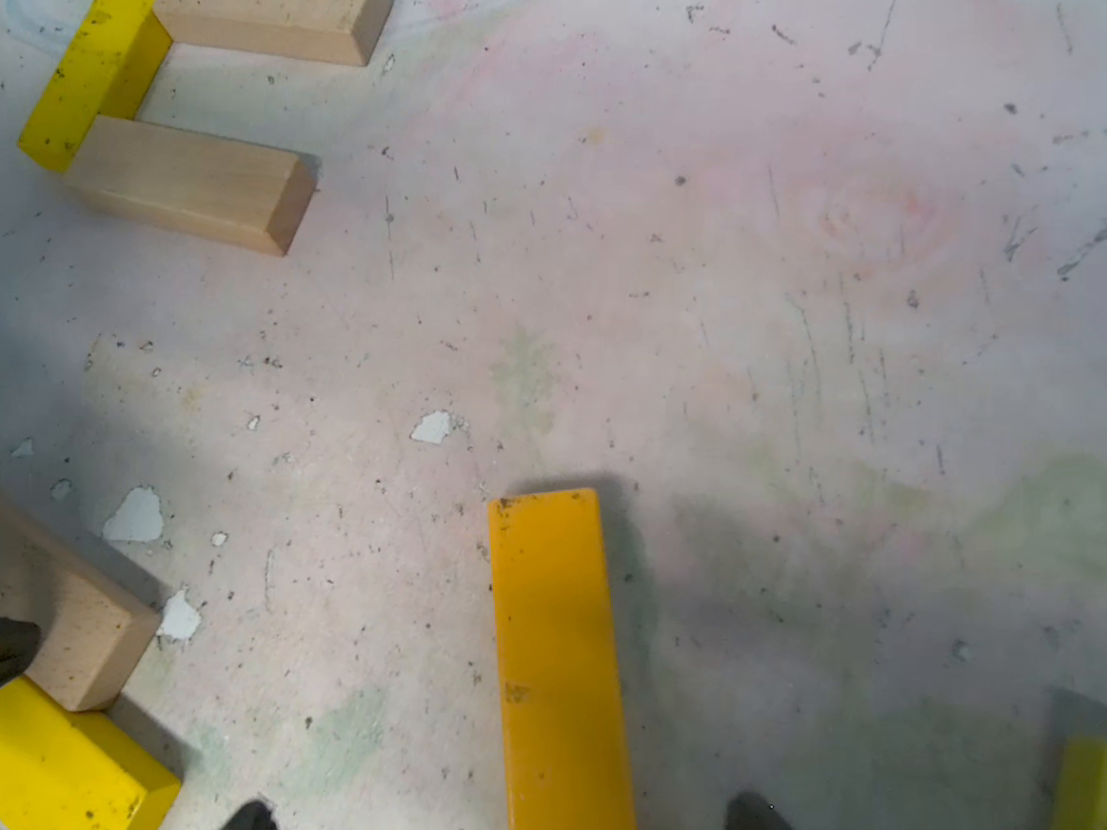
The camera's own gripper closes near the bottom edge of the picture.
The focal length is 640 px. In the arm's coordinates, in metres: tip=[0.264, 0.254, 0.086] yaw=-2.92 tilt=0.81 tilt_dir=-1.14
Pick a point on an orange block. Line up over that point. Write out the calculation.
Orange block: at (554, 659)
Where the gripper would land: (538, 774)
Error right in the picture ≈ 0.005 m
Error up in the picture ≈ 0.025 m
Picture right, in the arm's axes = (cos(yaw), sin(yaw)) = (cos(-2.92), sin(-2.92)) = (-0.976, -0.220)
Picture up, in the arm's axes = (-sin(yaw), cos(yaw)) = (0.220, -0.976)
Move = error right × picture right + error up × picture up = 0.005 × (-0.976, -0.220) + 0.025 × (0.220, -0.976) = (0.001, -0.026) m
Target = tip + move = (0.264, 0.254) + (0.001, -0.026) = (0.265, 0.228) m
Distance to move = √(0.001² + (-0.026)²) = 0.026 m
Lined up already (within 0.02 m)? 0.026 ≥ 0.02, so no
